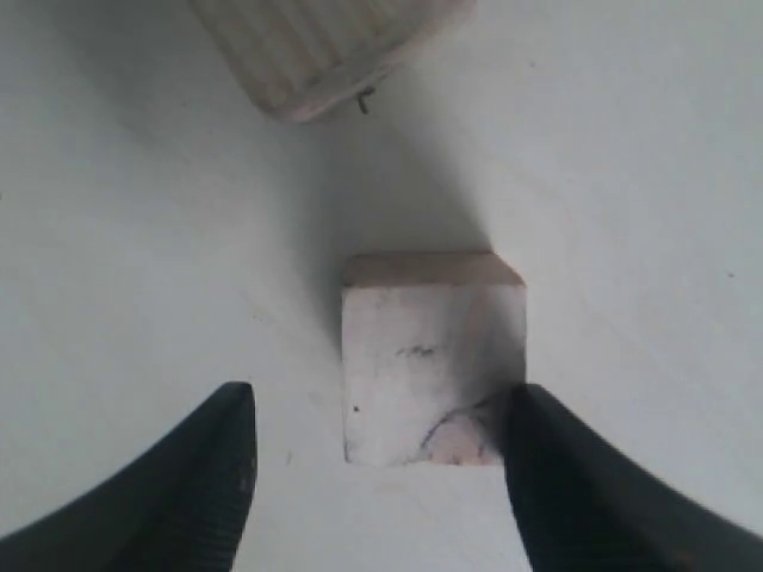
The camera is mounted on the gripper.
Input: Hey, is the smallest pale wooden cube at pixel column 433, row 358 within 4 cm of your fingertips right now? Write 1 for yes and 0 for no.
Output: 1
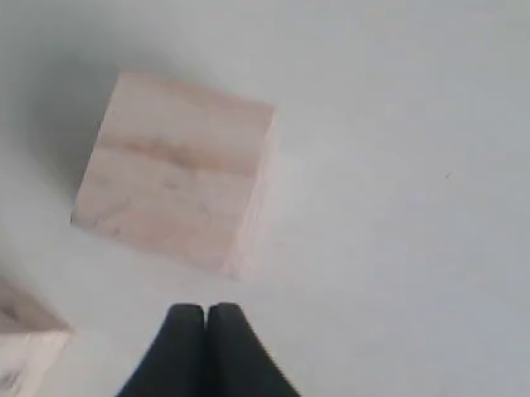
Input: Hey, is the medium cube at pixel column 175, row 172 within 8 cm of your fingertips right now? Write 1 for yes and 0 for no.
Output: 0
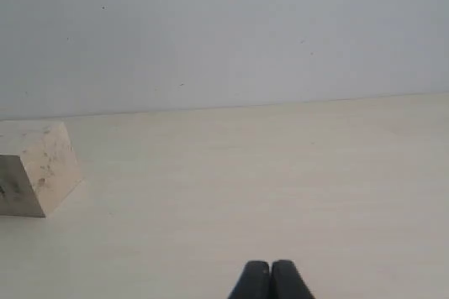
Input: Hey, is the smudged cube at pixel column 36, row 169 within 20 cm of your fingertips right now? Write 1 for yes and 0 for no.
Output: 0
